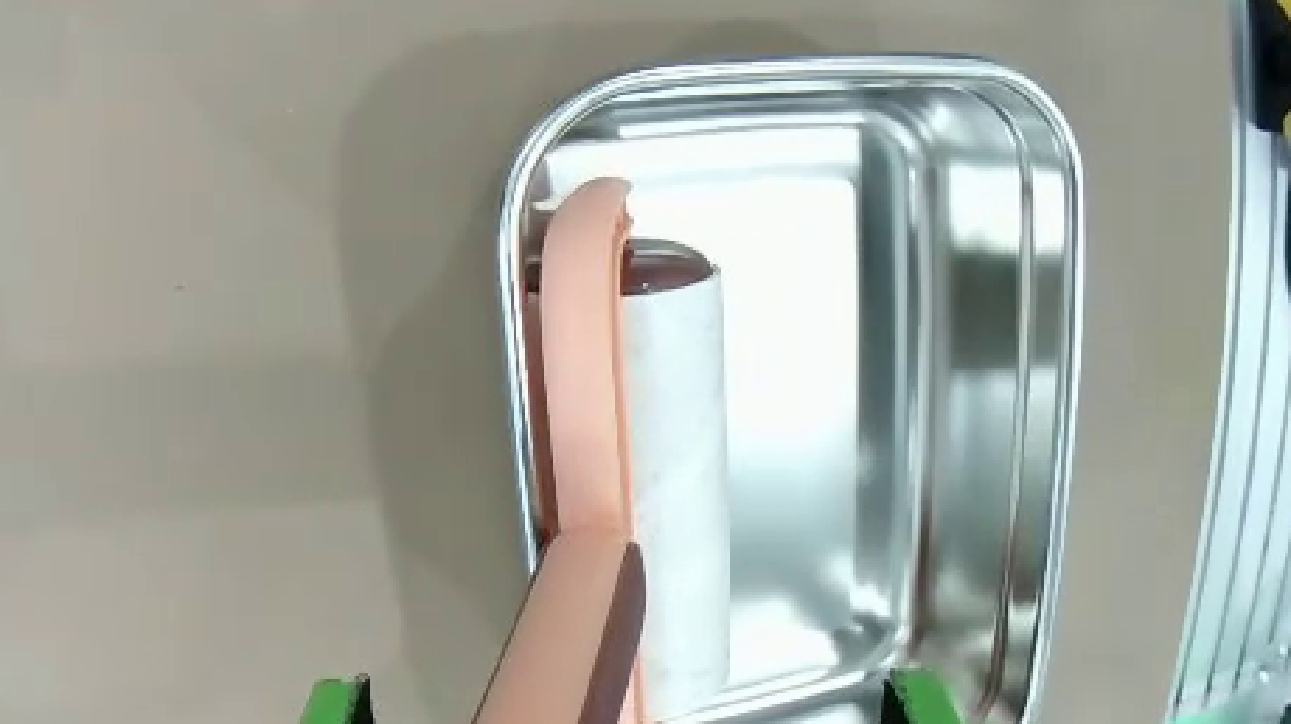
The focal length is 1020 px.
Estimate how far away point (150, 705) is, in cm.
24.0
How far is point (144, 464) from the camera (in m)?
0.22
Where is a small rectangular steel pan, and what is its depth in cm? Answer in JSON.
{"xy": [1065, 304], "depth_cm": 21.1}
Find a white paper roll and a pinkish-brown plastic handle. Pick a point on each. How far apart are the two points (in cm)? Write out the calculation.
White paper roll: pixel (680, 458), depth ~ 20.4 cm
Pinkish-brown plastic handle: pixel (568, 615), depth ~ 16.1 cm
Offset across the image ~ 3.2 cm
Depth offset = 20.4 - 16.1 = 4.3 cm
Distance = sqrt(offset across the image**2 + depth offset**2) = sqrt(3.2**2 + 4.3**2) = 5.4 cm
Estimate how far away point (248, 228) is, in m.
0.21
